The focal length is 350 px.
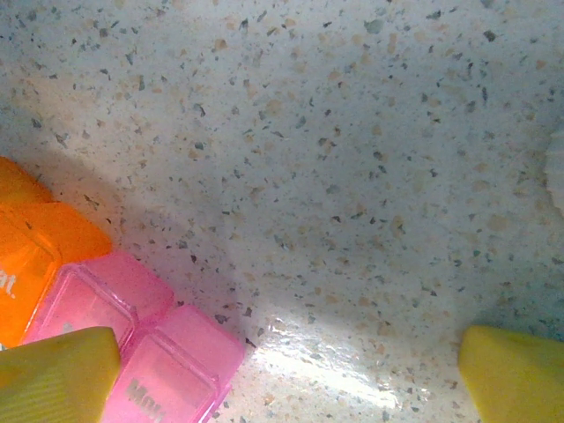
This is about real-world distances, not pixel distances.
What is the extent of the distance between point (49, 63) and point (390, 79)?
111 mm

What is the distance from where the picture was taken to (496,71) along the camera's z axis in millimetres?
82

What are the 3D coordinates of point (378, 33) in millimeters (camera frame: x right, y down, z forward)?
(24, -47, 88)

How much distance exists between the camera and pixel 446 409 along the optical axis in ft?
0.313

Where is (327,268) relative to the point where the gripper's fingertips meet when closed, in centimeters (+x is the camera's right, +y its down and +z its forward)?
(1.1, -1.9, 0.6)

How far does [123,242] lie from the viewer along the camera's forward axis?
11.6 cm

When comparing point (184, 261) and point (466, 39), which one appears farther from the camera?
point (184, 261)

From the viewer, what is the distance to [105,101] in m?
0.111

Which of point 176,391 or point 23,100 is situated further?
point 23,100

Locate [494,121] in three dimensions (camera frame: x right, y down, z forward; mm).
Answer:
(52, -23, 84)

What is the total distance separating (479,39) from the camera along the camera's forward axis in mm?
82

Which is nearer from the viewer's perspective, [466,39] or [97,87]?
[466,39]

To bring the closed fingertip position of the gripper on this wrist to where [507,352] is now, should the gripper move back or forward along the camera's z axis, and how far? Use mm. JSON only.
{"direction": "back", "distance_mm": 18}

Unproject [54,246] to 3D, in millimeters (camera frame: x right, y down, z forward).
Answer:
(-67, 9, 100)

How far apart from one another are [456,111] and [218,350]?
0.092 m

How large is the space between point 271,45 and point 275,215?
0.156 feet

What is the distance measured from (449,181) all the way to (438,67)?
0.029 metres

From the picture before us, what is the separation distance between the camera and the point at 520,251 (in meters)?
0.086

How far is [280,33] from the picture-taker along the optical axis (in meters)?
0.094

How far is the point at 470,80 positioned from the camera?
0.275 ft

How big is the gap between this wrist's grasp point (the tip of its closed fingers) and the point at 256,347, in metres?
0.020

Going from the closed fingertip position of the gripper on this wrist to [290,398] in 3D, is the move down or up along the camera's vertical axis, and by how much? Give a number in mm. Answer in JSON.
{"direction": "down", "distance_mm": 23}

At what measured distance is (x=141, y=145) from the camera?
0.360 feet

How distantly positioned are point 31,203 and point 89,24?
60mm

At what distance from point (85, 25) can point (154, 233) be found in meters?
0.070
